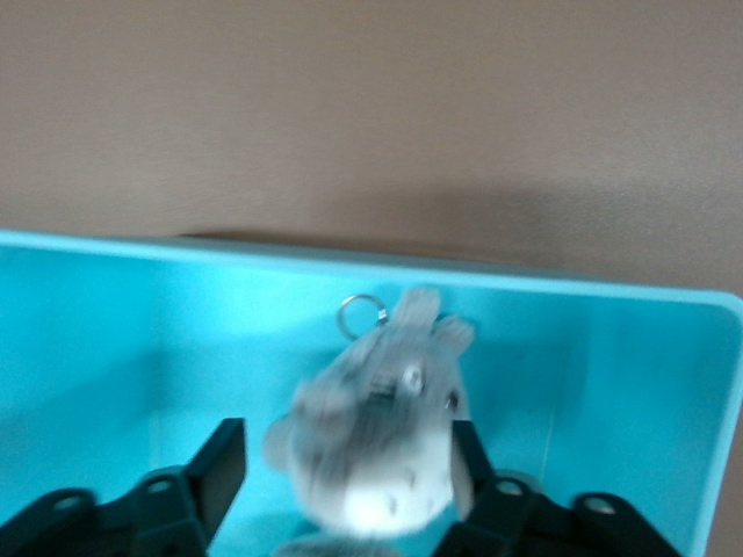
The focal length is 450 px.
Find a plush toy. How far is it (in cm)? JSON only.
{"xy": [383, 454], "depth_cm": 15.8}
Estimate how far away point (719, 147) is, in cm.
22.5
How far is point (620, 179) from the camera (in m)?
0.227
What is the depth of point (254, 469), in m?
0.253
